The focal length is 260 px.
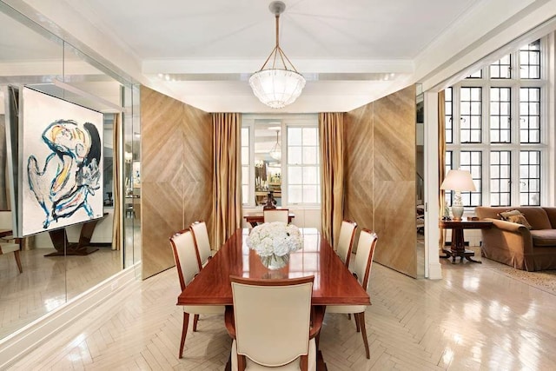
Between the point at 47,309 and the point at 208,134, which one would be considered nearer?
the point at 47,309

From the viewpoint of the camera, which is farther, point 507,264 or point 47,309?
point 507,264

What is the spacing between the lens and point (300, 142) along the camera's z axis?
17.7ft

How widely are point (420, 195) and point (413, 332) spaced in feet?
6.05

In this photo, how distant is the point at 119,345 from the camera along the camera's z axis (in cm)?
211

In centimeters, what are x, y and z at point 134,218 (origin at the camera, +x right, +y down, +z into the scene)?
(-193, 44, 346)

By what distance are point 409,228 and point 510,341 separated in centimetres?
157

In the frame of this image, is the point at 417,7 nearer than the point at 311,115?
Yes

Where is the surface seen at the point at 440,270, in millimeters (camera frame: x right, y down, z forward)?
(2231, 1166, 3535)

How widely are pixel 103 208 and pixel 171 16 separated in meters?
2.23

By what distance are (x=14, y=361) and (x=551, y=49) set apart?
9116 millimetres

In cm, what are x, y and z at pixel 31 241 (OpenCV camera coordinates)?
(-204, 46, 214)

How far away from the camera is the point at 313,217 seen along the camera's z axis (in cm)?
530

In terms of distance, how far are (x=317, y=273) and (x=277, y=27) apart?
2214 mm

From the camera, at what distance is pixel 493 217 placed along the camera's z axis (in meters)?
4.51

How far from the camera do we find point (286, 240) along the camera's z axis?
171cm

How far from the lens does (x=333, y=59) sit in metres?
3.48

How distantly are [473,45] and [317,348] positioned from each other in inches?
124

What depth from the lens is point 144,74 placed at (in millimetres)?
3561

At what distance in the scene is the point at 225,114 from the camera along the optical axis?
16.8ft

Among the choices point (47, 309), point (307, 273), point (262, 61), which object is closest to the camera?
point (307, 273)

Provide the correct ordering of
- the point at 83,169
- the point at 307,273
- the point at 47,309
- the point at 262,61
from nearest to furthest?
the point at 307,273
the point at 47,309
the point at 83,169
the point at 262,61

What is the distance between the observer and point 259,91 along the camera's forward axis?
96.1 inches
